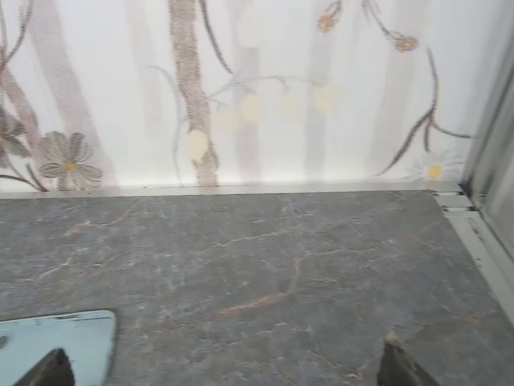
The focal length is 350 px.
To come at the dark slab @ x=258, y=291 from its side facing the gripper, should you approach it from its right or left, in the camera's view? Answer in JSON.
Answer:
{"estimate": "left"}
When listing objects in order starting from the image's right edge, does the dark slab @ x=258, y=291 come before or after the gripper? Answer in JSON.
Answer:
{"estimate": "before"}
